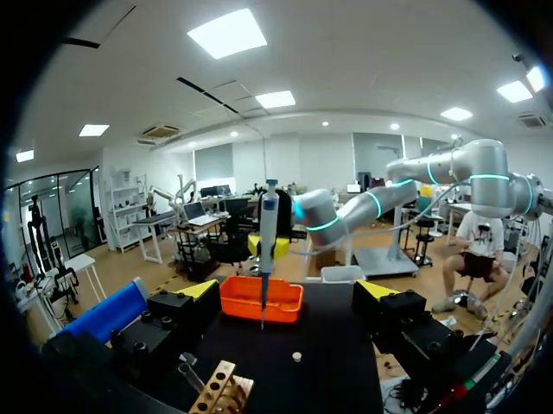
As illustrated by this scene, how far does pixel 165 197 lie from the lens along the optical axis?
7.837 ft

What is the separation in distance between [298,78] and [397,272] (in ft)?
9.353

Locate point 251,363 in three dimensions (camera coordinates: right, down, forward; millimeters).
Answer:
(-89, 393, 364)

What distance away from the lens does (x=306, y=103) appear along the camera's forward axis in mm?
2989

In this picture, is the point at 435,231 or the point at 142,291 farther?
the point at 435,231

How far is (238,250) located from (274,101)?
99.03 inches

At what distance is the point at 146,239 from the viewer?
3.839 m

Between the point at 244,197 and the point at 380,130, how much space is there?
4.193 metres

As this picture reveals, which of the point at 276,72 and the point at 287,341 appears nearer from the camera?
the point at 287,341

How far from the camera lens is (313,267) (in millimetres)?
2405

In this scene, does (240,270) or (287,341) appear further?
(240,270)

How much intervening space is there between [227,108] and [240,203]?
2048 millimetres

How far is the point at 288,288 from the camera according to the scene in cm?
64.4

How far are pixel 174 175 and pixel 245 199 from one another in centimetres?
329.7

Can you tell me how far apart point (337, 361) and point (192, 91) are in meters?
3.034

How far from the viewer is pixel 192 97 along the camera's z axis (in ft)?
6.912

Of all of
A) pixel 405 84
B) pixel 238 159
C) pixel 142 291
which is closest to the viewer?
pixel 142 291

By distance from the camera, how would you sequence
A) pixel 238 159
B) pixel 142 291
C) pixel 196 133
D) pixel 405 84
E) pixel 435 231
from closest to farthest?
pixel 142 291, pixel 405 84, pixel 435 231, pixel 196 133, pixel 238 159

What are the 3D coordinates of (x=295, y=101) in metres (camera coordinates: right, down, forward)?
(0.175, -2.086, 2.866)

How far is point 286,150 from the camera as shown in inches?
199.71

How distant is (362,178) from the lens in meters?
4.852

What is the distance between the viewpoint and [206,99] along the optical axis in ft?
7.573

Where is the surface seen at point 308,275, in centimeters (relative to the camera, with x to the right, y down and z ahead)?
(28.8, 76.3, 224.4)
